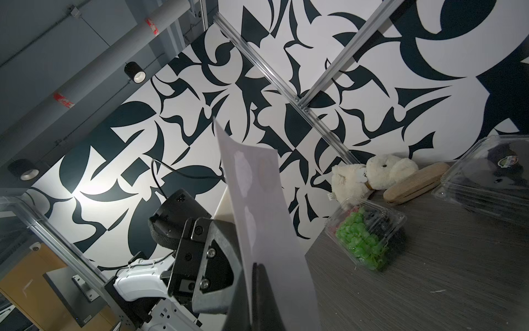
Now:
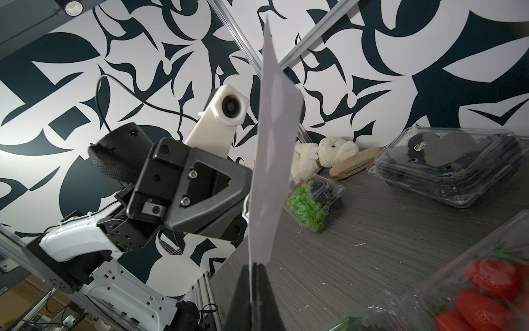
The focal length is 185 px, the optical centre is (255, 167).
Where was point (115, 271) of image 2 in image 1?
[169, 310]
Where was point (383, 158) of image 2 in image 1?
[454, 178]
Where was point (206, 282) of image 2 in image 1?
hidden
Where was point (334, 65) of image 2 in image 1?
[371, 81]
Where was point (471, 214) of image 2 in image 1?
out of view
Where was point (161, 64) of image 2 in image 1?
[202, 110]
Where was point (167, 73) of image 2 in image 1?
[208, 117]
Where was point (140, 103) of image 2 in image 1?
[188, 146]
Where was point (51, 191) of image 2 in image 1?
[122, 230]
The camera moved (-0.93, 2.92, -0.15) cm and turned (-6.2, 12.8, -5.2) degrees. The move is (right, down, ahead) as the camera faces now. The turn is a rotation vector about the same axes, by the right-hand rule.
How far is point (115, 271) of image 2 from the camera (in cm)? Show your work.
In image 1: (169, 310)
Lens distortion: small, but non-square pixels can throw off triangulation
Estimated depth ≈ 39.8 cm
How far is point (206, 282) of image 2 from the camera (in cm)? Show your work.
In image 1: hidden, so can't triangulate
Estimated depth ≈ 71.9 cm
